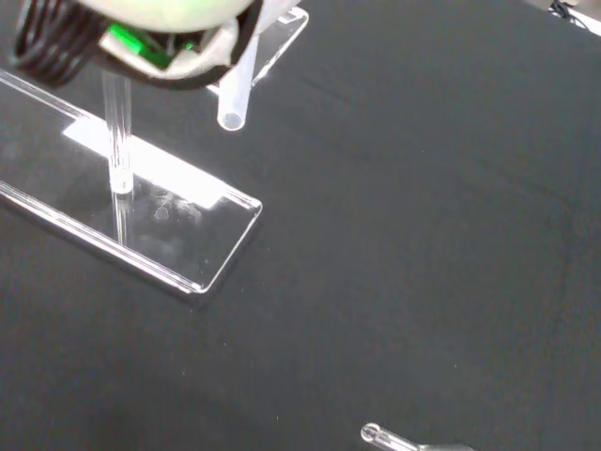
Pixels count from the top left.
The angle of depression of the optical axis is 52°.
